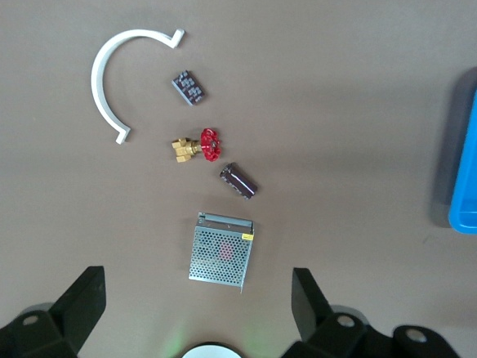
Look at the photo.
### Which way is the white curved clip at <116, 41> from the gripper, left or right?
left

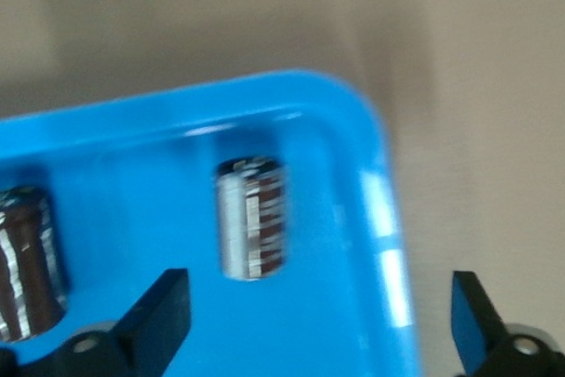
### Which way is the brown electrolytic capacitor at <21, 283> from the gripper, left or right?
left

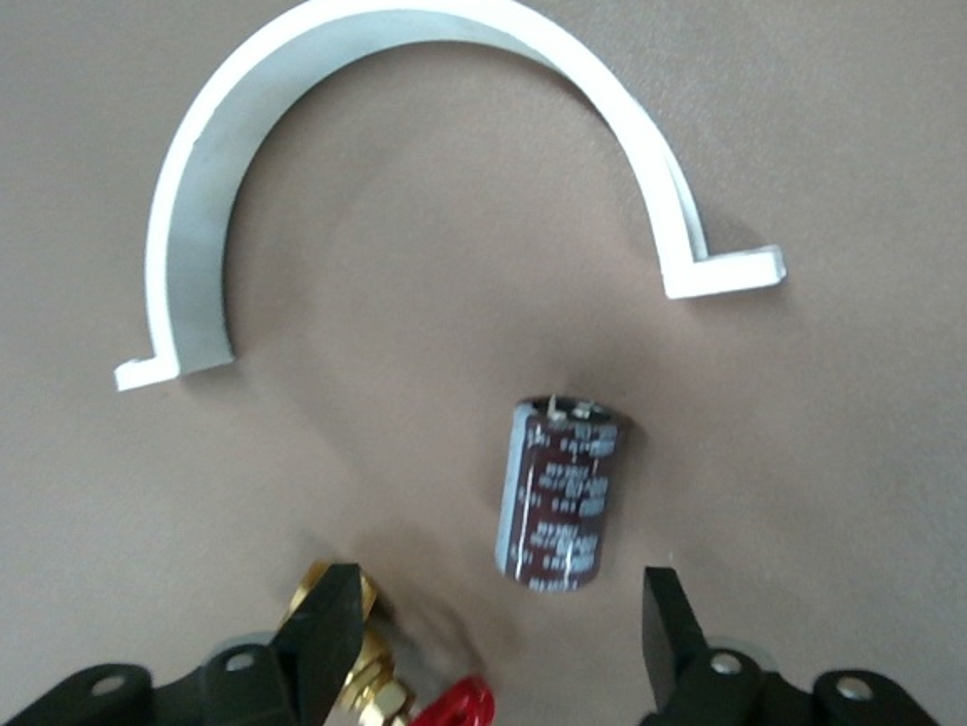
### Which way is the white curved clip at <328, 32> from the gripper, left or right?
left

